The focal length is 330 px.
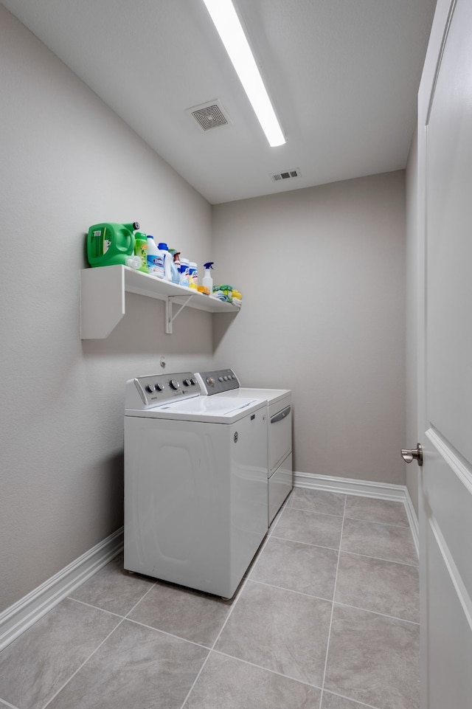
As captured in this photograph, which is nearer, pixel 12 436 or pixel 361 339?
pixel 12 436

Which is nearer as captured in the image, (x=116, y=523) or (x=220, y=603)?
(x=220, y=603)

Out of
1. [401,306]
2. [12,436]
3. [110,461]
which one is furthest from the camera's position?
[401,306]

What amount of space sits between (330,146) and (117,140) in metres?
1.41

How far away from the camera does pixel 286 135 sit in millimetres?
2166

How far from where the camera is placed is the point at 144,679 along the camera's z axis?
3.82 ft

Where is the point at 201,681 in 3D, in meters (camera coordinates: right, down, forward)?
(-0.12, 1.14, 1.16)

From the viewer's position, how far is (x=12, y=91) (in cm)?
139

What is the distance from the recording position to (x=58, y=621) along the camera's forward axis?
142cm

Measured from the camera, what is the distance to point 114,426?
1.93m

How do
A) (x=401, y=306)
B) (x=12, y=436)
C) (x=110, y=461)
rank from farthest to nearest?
(x=401, y=306), (x=110, y=461), (x=12, y=436)

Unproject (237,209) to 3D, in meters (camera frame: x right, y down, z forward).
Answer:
(0.01, -1.35, 3.10)

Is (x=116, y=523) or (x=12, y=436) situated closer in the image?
(x=12, y=436)

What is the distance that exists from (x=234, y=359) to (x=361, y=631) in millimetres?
2121

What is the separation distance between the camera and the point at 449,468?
2.03 ft

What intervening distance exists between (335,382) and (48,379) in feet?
6.90

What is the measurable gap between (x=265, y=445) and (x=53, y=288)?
4.77 ft

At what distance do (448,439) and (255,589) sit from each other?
1413 millimetres

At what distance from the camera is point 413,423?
2174 millimetres

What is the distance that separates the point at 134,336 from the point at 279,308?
1356mm

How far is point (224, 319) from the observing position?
315 centimetres

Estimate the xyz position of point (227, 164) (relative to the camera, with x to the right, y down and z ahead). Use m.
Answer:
(-0.06, -1.43, 2.49)

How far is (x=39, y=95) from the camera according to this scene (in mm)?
1501
